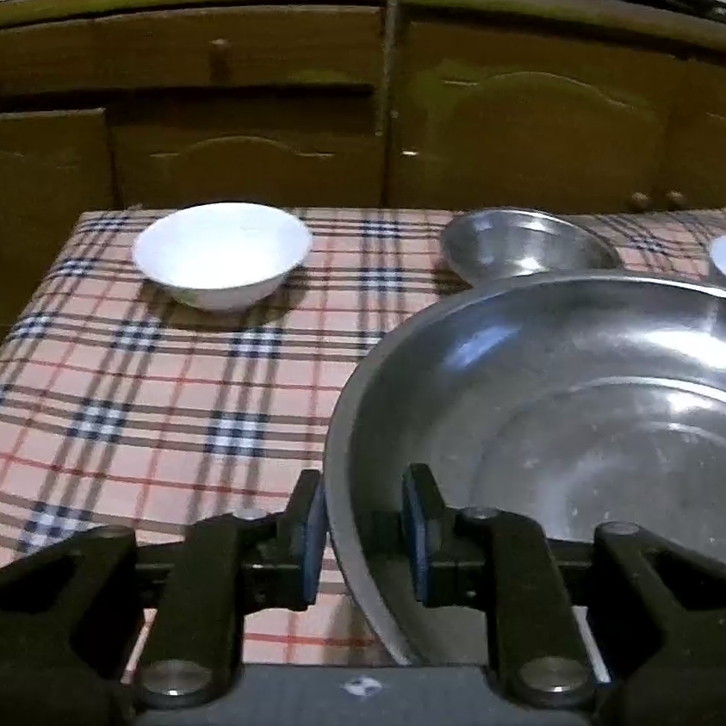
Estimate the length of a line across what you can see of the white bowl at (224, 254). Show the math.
Real size ~ 14.6 cm
Edge pixels: (133, 257), (305, 257)
Size in the image = 305 - 133 = 172 px
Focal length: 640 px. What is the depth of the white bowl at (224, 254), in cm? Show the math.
Distance = focal length * real size / size in the image = 640 * 14.6 / 172 = 54.3 cm
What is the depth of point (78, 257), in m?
0.61
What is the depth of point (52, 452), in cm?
39.5
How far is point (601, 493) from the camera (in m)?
0.19
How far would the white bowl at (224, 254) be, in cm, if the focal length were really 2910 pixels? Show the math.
Distance = focal length * real size / size in the image = 2910 * 14.6 / 172 = 247.0 cm
